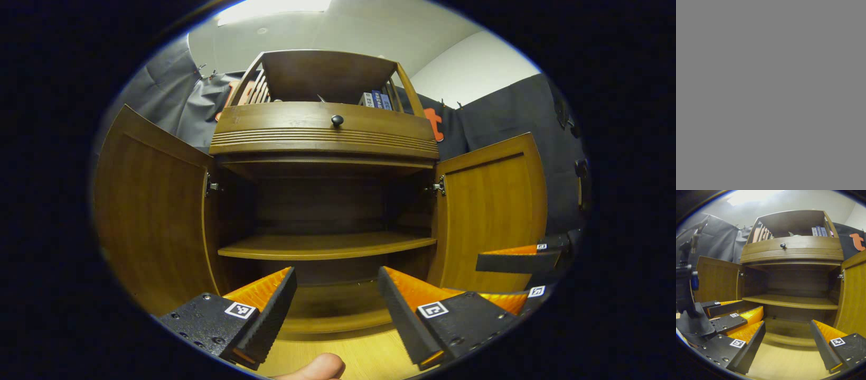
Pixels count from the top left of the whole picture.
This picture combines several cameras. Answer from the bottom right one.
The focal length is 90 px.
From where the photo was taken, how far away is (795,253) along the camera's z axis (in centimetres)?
35.5

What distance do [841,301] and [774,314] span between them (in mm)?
702

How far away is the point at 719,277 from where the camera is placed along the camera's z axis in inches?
14.16

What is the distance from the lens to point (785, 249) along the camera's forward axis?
1.233ft

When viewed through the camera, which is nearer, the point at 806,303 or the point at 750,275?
the point at 806,303

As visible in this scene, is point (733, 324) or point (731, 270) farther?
point (731, 270)

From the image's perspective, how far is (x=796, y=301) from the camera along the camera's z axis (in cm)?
47.5

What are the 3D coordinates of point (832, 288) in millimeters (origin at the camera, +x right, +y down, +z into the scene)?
(400, 25, 449)

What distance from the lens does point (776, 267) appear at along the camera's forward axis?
0.541 metres

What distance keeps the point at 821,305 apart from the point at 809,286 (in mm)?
363

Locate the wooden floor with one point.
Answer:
(787, 361)

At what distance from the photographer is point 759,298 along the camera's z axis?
0.552 meters

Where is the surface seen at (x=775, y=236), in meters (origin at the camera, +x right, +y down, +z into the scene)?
(0.025, -0.657, 0.857)

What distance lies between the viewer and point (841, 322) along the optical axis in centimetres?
22.1

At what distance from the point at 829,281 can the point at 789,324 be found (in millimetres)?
562

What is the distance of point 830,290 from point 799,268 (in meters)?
0.293

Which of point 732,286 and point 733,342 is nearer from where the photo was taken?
point 733,342

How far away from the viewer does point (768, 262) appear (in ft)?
1.387
